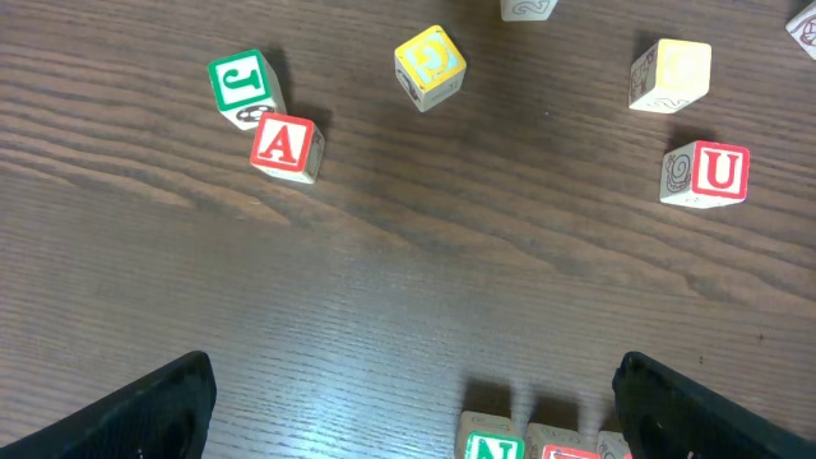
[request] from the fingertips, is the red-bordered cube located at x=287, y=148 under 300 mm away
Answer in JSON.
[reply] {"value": true}
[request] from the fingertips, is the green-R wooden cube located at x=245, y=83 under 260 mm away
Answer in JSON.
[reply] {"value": true}
